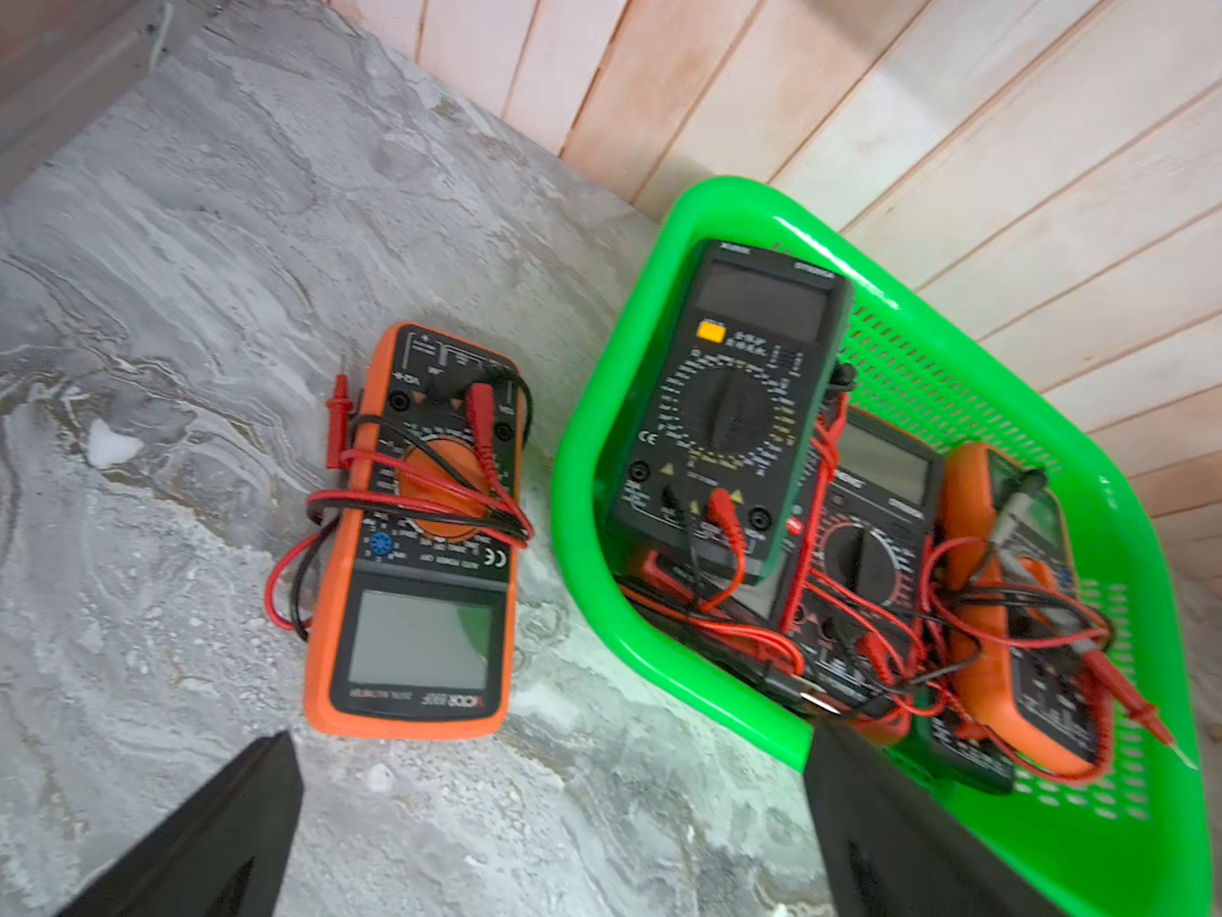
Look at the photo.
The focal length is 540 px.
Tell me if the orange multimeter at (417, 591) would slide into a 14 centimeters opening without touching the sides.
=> yes
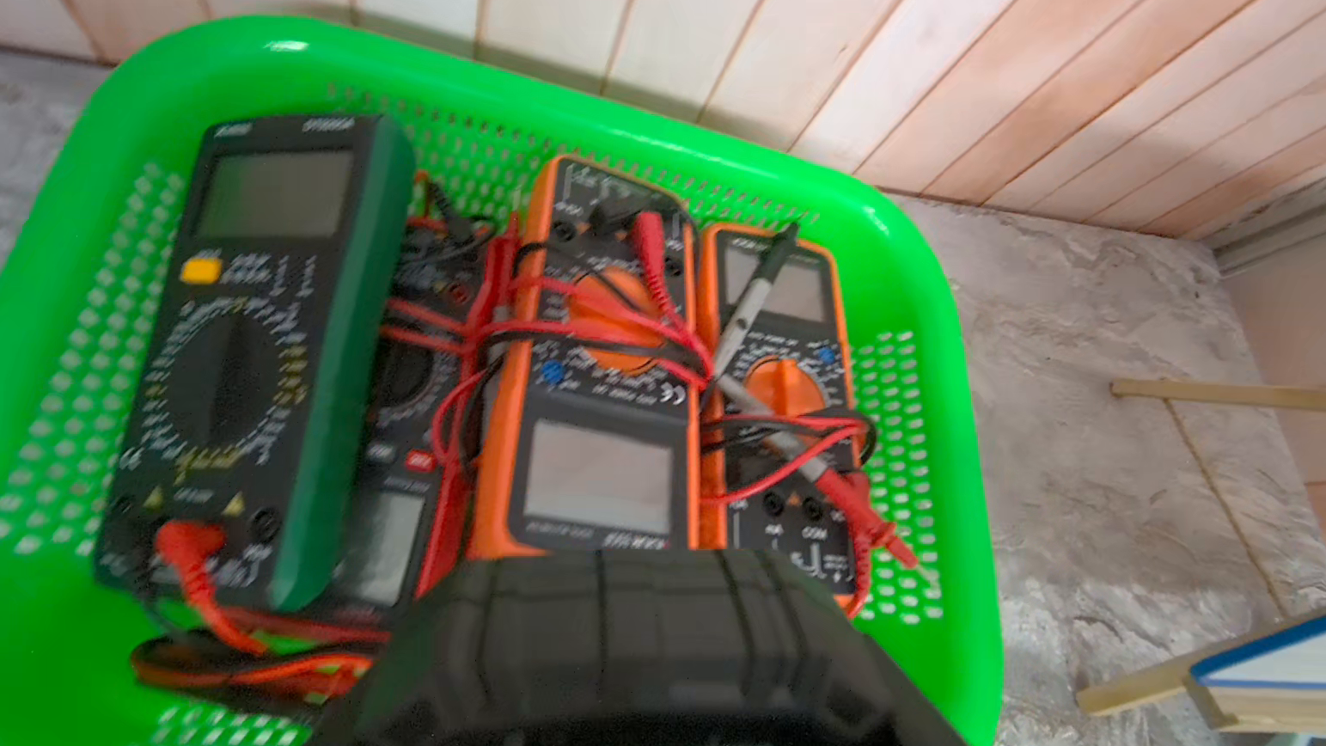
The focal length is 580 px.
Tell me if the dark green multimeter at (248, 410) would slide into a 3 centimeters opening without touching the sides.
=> no
